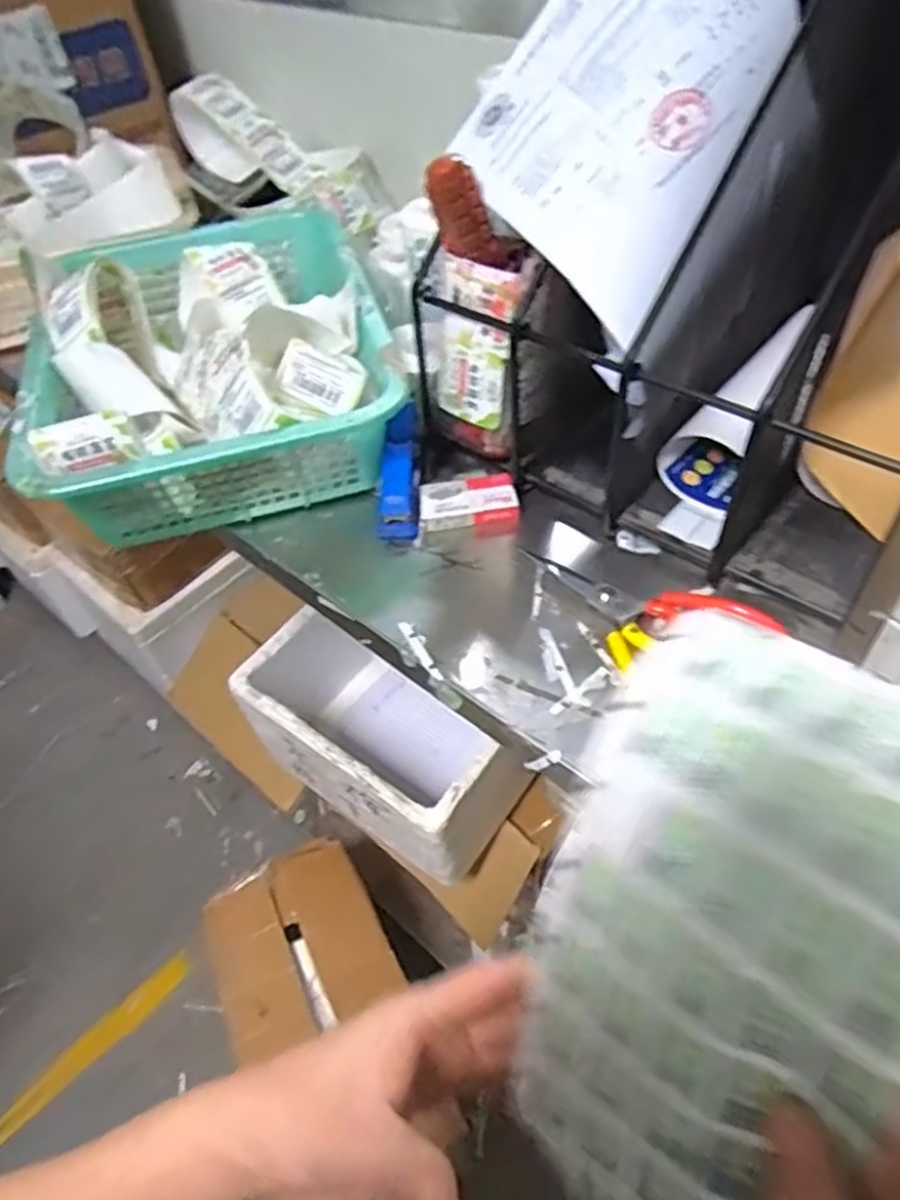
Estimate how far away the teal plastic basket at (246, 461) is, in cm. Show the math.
Edge pixels: (5, 462), (406, 380)
Actual size ≈ 33.5 cm
Size in pixels = √((406 − 5)² + (462 − 380)²) = 409 px
Focal length ≈ 750 px
Distance from the camera = focal length × actual size ÷ size in pixels = 750 × 33.5 ÷ 409 = 61.4 cm
